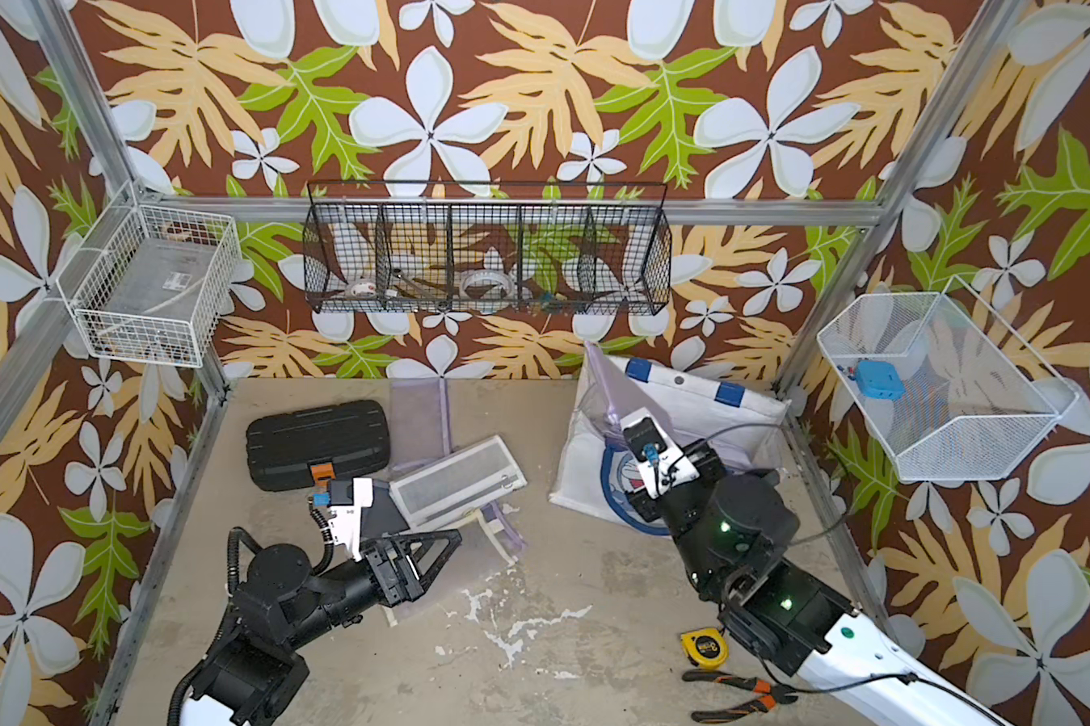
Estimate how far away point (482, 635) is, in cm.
90.1
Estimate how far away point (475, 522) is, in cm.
100.4
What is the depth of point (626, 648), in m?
0.89
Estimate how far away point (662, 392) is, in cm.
94.4
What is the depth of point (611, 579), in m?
0.97
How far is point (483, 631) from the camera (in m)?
0.91
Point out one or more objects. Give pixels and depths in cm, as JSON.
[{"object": "black plastic tool case", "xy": [324, 445], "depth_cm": 107.1}, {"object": "yellow tape measure", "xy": [699, 652], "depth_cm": 85.4}, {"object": "orange black pliers", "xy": [766, 695], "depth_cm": 84.2}]
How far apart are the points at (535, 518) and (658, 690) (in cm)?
33.0
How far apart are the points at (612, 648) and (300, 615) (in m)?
0.52
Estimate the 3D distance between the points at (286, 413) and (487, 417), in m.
0.39
